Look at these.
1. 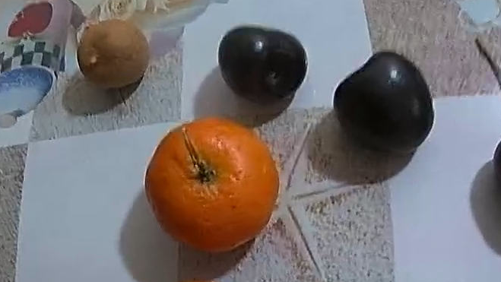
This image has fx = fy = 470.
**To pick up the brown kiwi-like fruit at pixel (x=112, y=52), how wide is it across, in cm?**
approximately 2.6 centimeters

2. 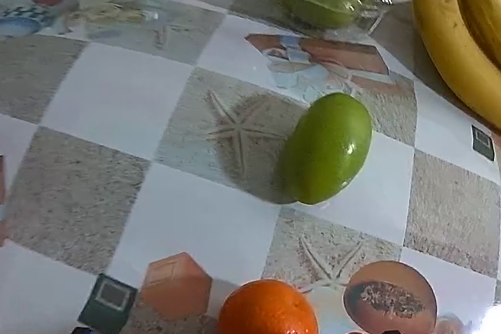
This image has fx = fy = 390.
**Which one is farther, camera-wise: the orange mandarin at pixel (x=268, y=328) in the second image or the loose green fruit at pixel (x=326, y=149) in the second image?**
the loose green fruit

